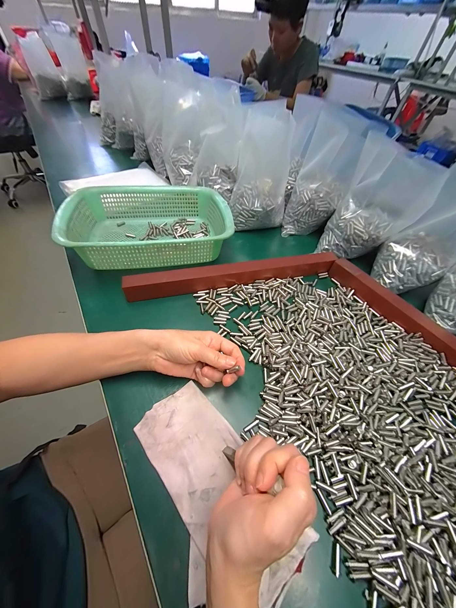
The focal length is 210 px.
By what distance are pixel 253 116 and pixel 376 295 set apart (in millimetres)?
404

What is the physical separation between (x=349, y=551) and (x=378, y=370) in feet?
0.668

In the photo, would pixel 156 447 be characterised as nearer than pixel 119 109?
Yes

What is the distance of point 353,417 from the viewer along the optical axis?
10.36 inches

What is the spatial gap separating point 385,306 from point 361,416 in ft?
0.680

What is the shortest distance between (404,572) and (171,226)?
23.69 inches

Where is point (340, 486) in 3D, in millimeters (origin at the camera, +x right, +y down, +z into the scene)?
(121, 195, 229)

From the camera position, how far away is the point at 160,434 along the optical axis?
9.73 inches

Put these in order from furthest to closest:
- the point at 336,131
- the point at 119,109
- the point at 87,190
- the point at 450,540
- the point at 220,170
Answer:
1. the point at 119,109
2. the point at 220,170
3. the point at 87,190
4. the point at 336,131
5. the point at 450,540

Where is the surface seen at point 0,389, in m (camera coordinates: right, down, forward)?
(-0.266, 0.100, 0.250)

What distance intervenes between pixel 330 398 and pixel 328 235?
341 millimetres

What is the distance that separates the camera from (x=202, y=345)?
25.9 centimetres

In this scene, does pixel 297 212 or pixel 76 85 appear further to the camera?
pixel 76 85

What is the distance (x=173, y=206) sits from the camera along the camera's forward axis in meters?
0.511

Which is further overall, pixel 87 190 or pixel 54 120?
pixel 54 120

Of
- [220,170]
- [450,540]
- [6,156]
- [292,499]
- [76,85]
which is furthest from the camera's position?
[6,156]

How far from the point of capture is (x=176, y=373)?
0.271 m

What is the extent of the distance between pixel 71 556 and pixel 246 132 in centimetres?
72.4

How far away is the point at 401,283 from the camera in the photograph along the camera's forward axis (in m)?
0.388

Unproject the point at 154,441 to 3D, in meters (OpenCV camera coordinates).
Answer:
(-0.083, 0.156, 0.243)

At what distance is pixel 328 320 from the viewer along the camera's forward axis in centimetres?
34.9

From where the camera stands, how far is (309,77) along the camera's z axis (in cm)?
111.3

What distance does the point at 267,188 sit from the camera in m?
0.491
